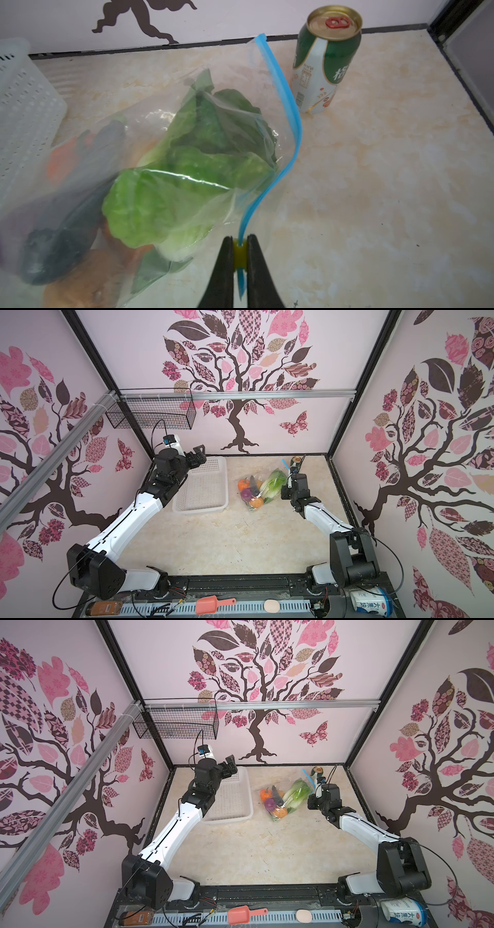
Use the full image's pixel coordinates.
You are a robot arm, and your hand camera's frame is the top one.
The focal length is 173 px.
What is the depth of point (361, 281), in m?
0.18
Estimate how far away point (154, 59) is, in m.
0.37
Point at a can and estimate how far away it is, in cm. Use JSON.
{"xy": [326, 66], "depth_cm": 18.9}
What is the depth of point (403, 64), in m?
0.29
